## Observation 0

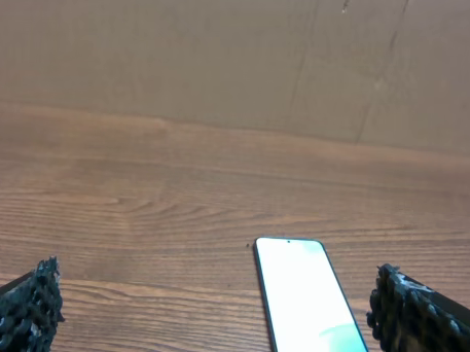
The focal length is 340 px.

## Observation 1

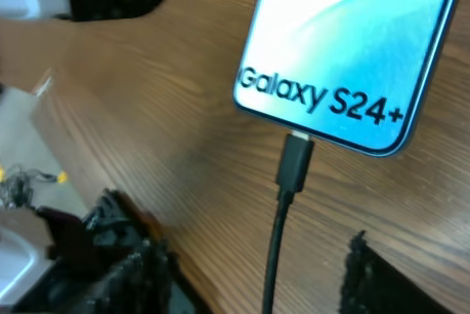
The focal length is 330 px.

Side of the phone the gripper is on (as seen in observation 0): left
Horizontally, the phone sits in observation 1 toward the right.
